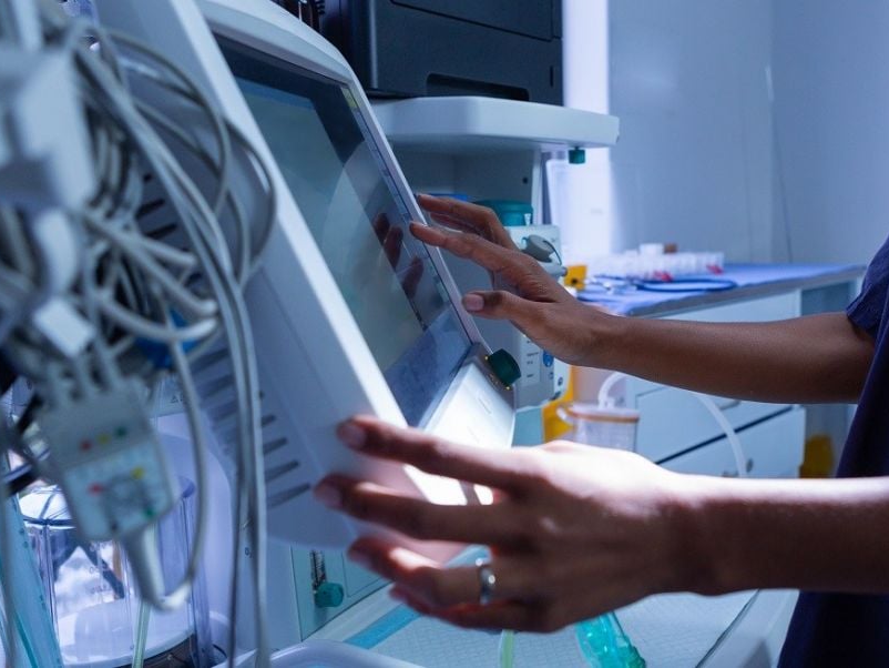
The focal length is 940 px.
Tell me the distance from the viewpoint to the point at (149, 158).
1. 456 mm
2. 938 mm
1.
How far away from the viewer does the electrical connector at (109, 463) sit?
1. 112 mm
2. 56 mm
3. 454 mm
4. 226 mm
3.
Which of the point at (33, 108) or the point at (287, 481) is the shorter distance from the camera?
1. the point at (287, 481)
2. the point at (33, 108)
2.
How far is the electrical connector at (109, 463) from the point at (287, 481)?
1. 134 mm
2. 33 mm
3. 67 mm
1.
distance camera the point at (104, 121)
1. 157 mm
2. 460 mm
3. 92 mm
4. 269 mm
2.
Could you work out the distance between the point at (104, 121) and the point at (33, 108)?
1. 71 mm
2. 35 mm
3. 17 mm
1.
